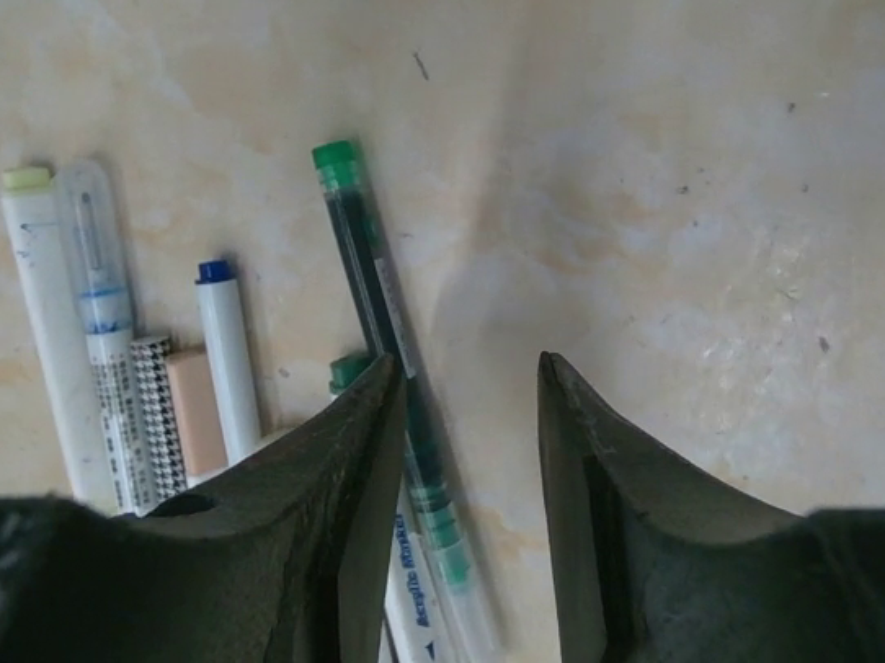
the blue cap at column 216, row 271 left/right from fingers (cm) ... 6.4 to the left
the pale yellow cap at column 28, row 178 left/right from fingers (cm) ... 11.3 to the left
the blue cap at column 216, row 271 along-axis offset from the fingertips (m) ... 0.033
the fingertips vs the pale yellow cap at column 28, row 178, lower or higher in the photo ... lower
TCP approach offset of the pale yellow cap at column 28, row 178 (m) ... 0.053
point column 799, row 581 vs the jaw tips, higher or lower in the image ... lower
